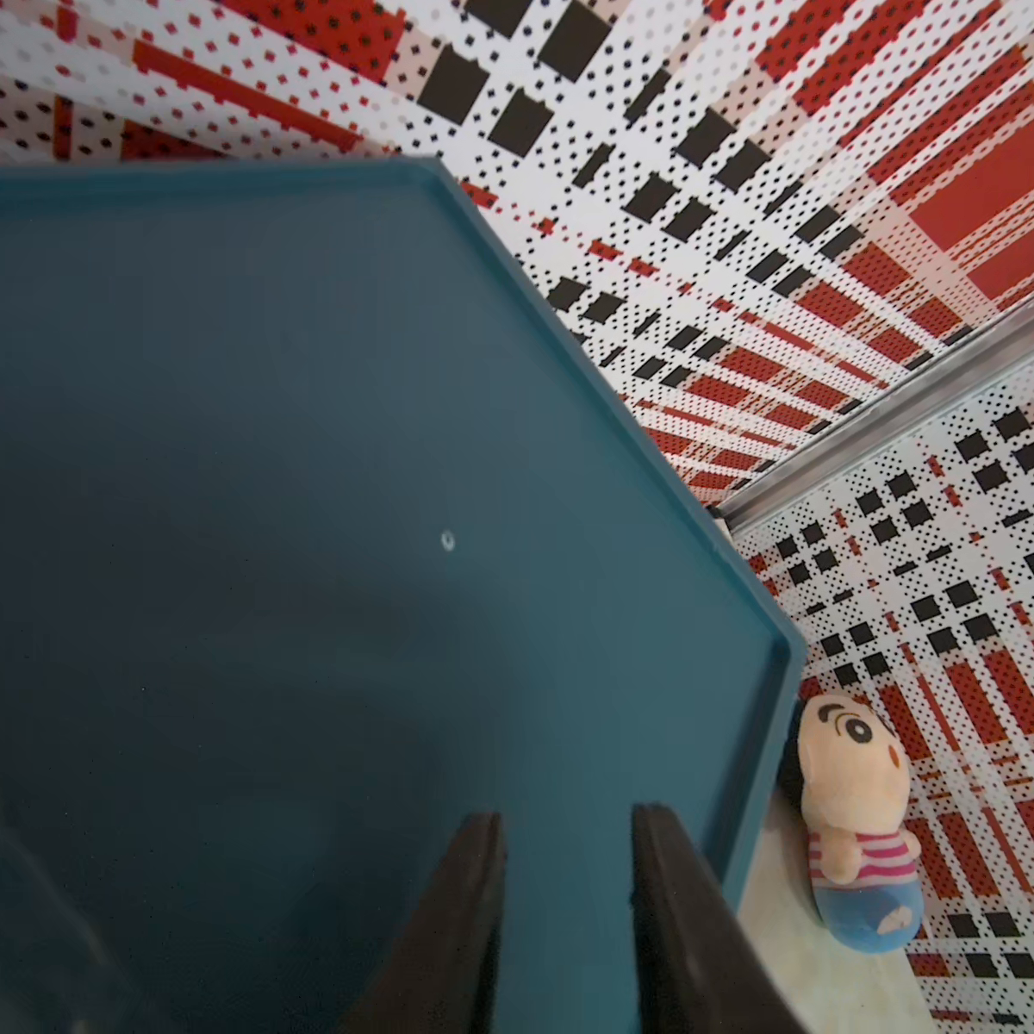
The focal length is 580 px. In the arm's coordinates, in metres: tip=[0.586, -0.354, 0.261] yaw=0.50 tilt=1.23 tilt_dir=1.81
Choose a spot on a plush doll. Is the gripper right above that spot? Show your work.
Plush doll: at (856, 825)
Spot straight below the gripper: (474, 864)
Error right in the picture ≈ 0.407 m
Error up in the picture ≈ 0.081 m
Picture right, in the arm's axes = (cos(yaw), sin(yaw)) = (cos(0.50), sin(0.50)) = (0.878, 0.479)
Picture up, in the arm's axes = (-sin(yaw), cos(yaw)) = (-0.479, 0.878)
Move = error right · picture right + error up · picture up = 0.407 · (0.878, 0.479) + 0.081 · (-0.479, 0.878) = (0.319, 0.266) m
Target = tip + move = (0.586, -0.354) + (0.319, 0.266) = (0.905, -0.088) m
Distance to move = √(0.319² + 0.266²) = 0.415 m
Lined up (within 0.02 m)? 0.415 ≥ 0.02, so no
